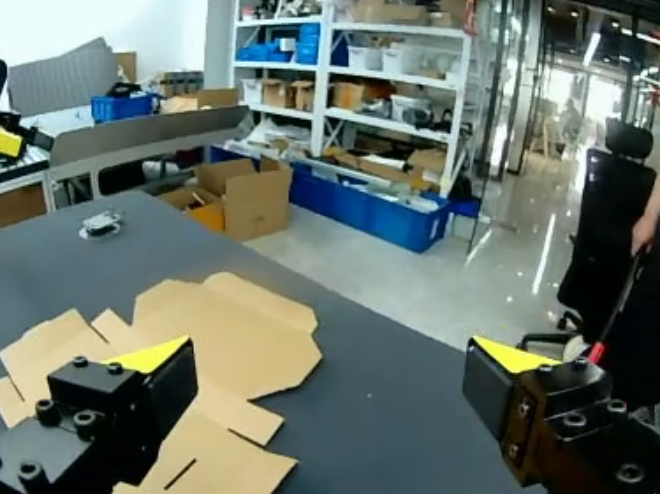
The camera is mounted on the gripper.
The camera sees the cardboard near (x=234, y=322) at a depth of 47 centimeters.
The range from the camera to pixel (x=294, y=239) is 229 centimeters.
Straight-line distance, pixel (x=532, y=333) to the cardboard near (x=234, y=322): 159 centimeters.
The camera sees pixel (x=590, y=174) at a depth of 125 centimeters.
